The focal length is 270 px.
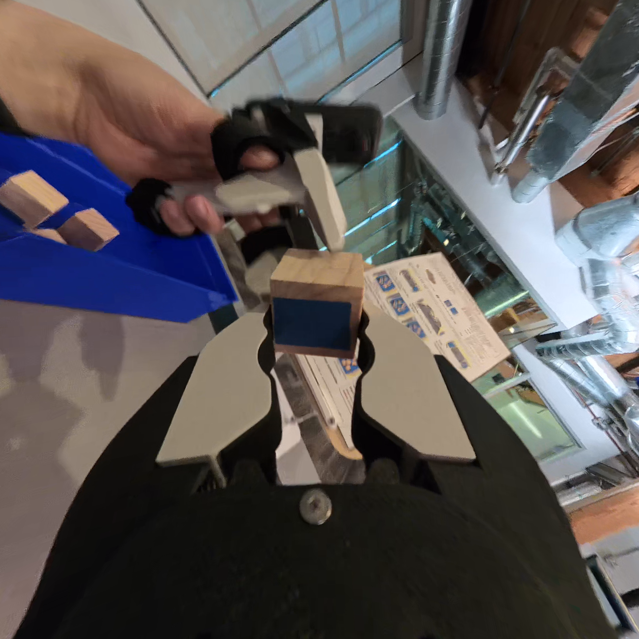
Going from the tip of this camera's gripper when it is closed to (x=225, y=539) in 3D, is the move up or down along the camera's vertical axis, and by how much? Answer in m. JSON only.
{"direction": "down", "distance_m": 0.044}

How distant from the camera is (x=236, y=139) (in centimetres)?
14.0

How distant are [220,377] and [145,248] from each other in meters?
0.497

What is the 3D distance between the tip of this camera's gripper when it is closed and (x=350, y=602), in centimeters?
11.6

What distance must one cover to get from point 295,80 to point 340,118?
340.6 cm

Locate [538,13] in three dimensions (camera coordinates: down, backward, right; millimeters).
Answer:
(-2523, -2212, 1809)

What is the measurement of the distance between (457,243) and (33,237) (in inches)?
187.90

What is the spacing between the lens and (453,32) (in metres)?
2.204

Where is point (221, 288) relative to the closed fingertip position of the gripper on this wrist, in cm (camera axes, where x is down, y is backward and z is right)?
(-4.8, -31.6, -16.7)

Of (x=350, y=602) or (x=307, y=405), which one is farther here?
(x=307, y=405)

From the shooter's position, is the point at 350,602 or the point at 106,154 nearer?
the point at 350,602

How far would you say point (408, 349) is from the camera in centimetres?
9.6

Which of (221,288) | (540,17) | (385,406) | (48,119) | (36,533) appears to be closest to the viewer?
(385,406)

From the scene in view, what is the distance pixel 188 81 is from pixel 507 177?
3.074 meters

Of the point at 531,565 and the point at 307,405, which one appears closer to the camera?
the point at 531,565

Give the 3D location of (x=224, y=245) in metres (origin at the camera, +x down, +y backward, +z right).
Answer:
(-0.880, -3.202, -1.131)

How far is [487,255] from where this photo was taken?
3.435 metres

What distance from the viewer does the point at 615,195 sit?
2.409 meters

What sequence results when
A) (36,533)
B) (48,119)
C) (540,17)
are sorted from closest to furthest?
(48,119)
(36,533)
(540,17)

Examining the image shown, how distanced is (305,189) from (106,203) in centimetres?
43.4

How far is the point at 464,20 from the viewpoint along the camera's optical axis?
215.5 centimetres

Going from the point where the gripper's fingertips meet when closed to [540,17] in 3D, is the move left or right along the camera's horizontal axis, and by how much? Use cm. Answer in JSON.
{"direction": "right", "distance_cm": 183.1}

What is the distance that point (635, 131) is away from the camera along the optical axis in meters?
2.026

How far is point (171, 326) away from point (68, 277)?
0.188 metres

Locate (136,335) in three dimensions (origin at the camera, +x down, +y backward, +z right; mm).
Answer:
(22, -358, -245)

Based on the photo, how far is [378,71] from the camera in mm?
2964

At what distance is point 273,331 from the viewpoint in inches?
4.91
